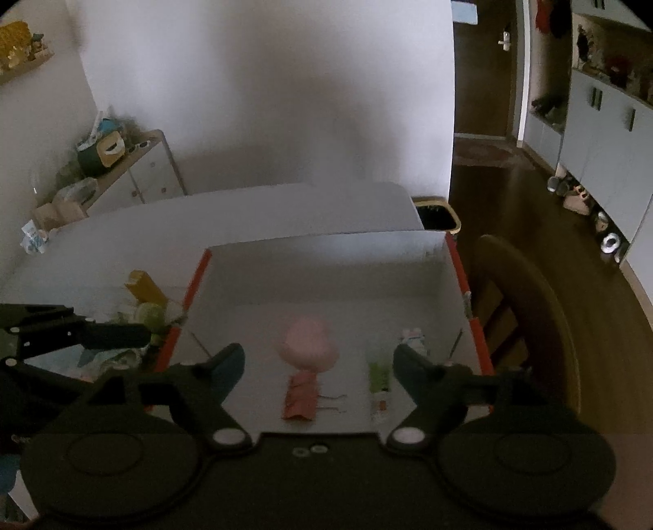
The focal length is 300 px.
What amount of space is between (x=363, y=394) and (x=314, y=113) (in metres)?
1.121

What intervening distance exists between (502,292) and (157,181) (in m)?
1.339

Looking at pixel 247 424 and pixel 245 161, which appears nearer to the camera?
pixel 247 424

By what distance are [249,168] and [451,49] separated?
1014 millimetres

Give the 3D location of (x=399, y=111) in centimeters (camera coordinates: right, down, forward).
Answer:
(31.8, -66.7, 104.8)

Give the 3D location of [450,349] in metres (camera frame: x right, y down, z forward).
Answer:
(0.136, 0.074, 0.292)

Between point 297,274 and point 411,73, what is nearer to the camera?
point 297,274

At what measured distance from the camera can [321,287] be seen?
1.232 ft

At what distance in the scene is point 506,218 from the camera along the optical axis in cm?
162.2

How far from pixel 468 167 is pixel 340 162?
4.606 ft

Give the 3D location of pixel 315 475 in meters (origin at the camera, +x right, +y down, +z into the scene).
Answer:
(-0.001, 0.035, 0.046)

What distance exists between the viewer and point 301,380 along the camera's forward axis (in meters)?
0.305

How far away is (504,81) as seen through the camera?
1.957 m

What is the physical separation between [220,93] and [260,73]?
0.624ft

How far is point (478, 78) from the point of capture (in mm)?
1997

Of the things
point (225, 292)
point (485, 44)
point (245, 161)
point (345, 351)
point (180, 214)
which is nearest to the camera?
point (345, 351)

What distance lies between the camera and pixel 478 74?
1971 mm

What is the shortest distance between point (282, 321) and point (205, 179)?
4.026 ft

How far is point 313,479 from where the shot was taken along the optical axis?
45mm

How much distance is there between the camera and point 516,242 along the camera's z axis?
1.474m

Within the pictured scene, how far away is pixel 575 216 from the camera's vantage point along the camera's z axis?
1531 mm

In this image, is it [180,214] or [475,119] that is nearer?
[180,214]

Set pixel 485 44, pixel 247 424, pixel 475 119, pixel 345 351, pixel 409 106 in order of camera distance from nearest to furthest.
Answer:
pixel 247 424 < pixel 345 351 < pixel 409 106 < pixel 485 44 < pixel 475 119
